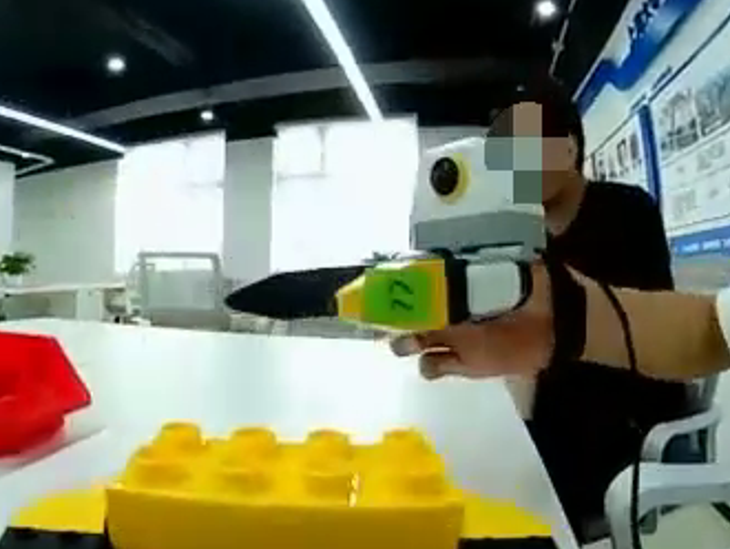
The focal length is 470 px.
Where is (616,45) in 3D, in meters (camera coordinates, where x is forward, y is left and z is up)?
(2.658, -1.844, 1.545)

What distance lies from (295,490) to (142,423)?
354 mm

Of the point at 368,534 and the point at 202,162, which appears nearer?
the point at 368,534

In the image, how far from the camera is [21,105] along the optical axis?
3.439m

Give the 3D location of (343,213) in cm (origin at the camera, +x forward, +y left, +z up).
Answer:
(453.5, 19.7, 58.7)

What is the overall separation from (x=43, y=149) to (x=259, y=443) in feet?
19.745

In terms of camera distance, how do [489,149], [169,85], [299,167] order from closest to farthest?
[489,149]
[169,85]
[299,167]

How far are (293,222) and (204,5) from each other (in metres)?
2.331

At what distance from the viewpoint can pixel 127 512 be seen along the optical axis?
0.070 metres

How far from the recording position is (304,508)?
73 mm

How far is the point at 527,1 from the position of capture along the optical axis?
2789 millimetres

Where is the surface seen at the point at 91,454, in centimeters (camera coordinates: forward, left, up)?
(28.1, 19.3, -13.5)

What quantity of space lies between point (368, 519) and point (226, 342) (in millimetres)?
847

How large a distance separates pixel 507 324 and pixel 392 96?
14.156ft

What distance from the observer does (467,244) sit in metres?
0.261

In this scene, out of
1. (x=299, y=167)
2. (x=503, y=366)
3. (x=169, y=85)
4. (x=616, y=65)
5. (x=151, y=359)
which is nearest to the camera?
(x=503, y=366)

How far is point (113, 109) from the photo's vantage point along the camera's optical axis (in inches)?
158.90

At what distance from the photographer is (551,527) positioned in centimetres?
22.7

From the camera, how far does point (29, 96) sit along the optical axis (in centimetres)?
336.2

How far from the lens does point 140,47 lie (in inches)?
120.95

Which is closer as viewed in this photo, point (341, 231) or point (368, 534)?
point (368, 534)

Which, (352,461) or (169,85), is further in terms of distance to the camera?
(169,85)

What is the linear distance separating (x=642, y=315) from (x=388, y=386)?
341 mm
